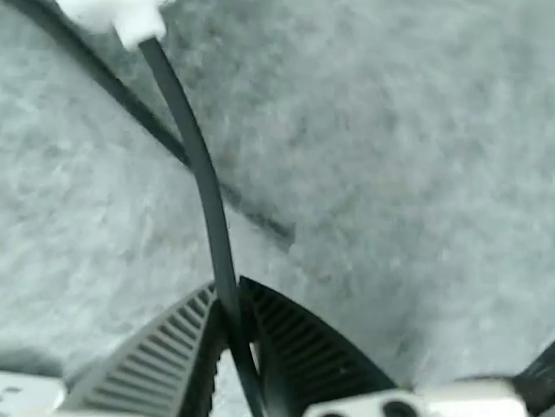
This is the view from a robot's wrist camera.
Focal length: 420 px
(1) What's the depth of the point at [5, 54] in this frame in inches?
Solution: Somewhere near 5.2 inches.
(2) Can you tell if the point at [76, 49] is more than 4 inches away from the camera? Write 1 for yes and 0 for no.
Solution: 1
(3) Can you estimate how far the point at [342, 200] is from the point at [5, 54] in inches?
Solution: Best guess: 5.0 inches.
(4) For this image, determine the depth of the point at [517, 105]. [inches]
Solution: Maybe 6.4 inches.
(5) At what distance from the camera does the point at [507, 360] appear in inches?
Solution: The depth is 9.3 inches.
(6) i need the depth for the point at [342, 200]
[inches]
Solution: I'd say 6.9 inches.
